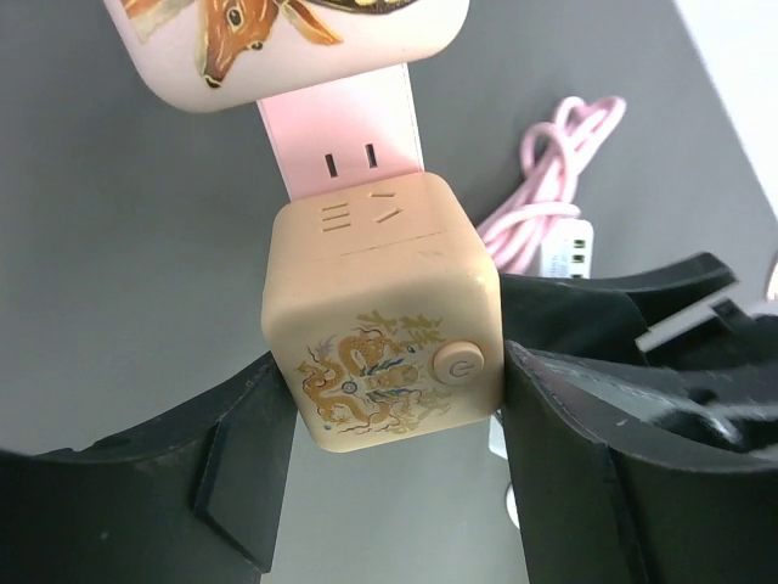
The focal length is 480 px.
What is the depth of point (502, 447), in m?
0.326
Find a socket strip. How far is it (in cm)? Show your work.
Position in the image: (344, 133)
Opposite edges: (274, 149), (415, 117)
Size in the image = sqrt((415 - 274)^2 + (149 - 117)^2) = 145 px
Actual size ≈ 4.3 cm
Depth = focal length * actual size / size in the image = 480 * 4.3 / 145 = 14.2 cm
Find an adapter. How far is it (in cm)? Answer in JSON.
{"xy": [382, 323], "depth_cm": 11.2}
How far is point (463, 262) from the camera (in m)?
0.111
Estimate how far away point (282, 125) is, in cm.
13.9
